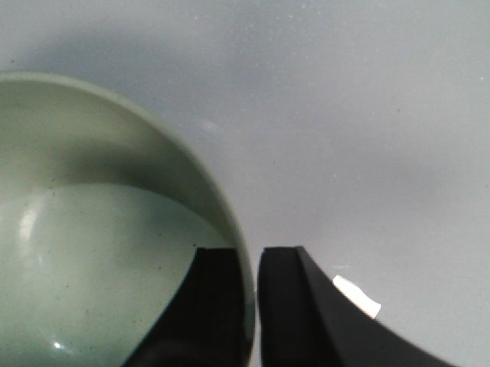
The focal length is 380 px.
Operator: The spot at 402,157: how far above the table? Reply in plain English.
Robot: Its height is 0.0 centimeters.
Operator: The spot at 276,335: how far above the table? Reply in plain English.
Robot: It's 8.1 centimeters up.
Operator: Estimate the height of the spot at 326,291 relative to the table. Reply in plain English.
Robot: Its height is 7.0 centimeters.
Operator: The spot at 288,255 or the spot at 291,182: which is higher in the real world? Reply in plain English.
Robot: It's the spot at 288,255.
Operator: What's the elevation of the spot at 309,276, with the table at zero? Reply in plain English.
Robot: It's 6.3 centimeters up.
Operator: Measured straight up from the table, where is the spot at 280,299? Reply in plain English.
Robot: It's 7.0 centimeters up.
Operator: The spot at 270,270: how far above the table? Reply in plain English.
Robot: Its height is 5.9 centimeters.
